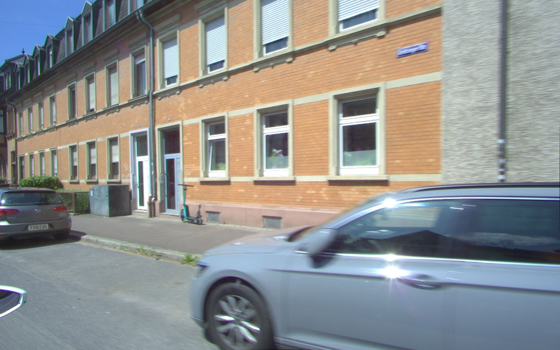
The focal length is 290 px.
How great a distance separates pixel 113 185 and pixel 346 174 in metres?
11.4

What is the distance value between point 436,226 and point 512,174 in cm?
329

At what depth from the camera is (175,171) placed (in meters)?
11.7

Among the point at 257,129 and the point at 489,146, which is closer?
the point at 489,146

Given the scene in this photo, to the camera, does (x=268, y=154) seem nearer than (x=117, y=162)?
Yes

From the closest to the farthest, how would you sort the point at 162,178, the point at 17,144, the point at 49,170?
the point at 162,178 < the point at 49,170 < the point at 17,144

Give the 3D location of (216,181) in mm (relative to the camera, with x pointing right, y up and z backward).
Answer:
(-2073, -46, -9274)

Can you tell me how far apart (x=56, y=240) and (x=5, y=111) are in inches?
991

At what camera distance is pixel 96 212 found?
12.4 metres

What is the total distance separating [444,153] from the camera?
5699mm

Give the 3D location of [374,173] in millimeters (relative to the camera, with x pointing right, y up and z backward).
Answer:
(2199, 159, -6697)

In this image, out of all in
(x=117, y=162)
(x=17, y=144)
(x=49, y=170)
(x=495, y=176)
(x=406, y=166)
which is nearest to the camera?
(x=495, y=176)

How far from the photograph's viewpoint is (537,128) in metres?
4.94

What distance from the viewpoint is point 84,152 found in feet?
50.8

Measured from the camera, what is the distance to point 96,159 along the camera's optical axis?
1454 cm

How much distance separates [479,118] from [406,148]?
4.43 feet

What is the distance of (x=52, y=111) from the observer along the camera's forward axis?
1848 centimetres

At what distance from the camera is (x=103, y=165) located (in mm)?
14037

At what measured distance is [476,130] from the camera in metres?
5.40

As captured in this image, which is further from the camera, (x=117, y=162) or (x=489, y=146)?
(x=117, y=162)

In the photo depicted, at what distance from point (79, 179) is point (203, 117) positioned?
1075 centimetres

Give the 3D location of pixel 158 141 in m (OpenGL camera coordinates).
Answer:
(-4.73, 1.44, -11.12)

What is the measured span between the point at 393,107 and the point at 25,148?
88.9ft
